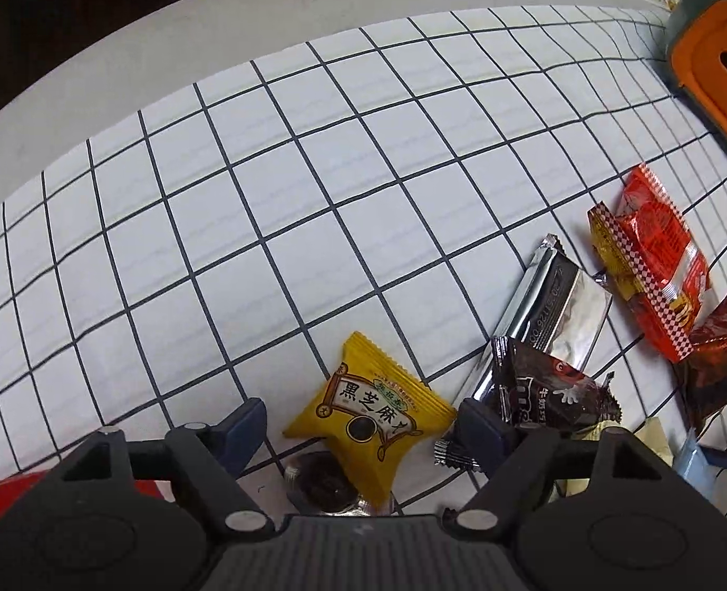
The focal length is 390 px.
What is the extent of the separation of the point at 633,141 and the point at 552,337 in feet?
0.631

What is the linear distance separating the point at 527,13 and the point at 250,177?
0.891 ft

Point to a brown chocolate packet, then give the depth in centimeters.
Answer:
(550, 391), 14.1 centimeters

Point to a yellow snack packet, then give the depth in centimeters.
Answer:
(369, 415), 15.1 centimeters

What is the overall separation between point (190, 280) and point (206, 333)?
2.7cm

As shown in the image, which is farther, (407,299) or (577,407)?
(407,299)

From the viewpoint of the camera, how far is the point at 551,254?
0.580 feet

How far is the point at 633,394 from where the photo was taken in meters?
0.187

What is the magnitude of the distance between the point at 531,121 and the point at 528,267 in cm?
10.7

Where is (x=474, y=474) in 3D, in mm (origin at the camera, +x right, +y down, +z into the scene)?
(53, 85, 169)

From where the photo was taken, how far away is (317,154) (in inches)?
7.78

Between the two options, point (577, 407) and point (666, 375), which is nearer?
point (577, 407)

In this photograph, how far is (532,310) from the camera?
168 mm

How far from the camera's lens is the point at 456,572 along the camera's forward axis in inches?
1.84

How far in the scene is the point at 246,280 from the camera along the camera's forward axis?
0.588ft

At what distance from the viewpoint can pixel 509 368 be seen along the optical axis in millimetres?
156

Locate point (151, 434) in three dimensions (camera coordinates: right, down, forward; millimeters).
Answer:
(-99, 64, 157)

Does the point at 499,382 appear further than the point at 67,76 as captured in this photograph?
No

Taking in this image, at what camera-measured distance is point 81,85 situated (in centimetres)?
19.8
